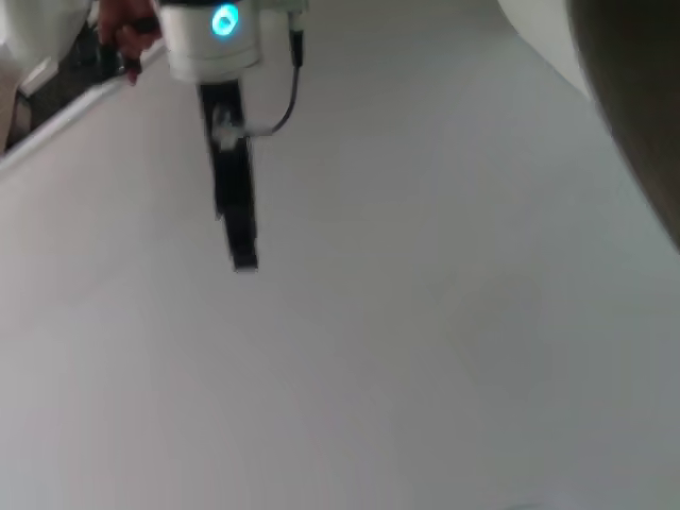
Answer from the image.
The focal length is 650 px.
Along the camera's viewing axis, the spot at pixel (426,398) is 51.2 cm out.
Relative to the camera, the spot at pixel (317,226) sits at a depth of 62.5 cm.
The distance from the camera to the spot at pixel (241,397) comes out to 57.0 cm.
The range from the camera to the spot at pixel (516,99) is 61.8 cm.
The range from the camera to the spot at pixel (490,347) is 51.4 cm.
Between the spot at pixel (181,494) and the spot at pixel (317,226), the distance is 26.7 cm.
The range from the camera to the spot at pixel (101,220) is 72.2 cm.
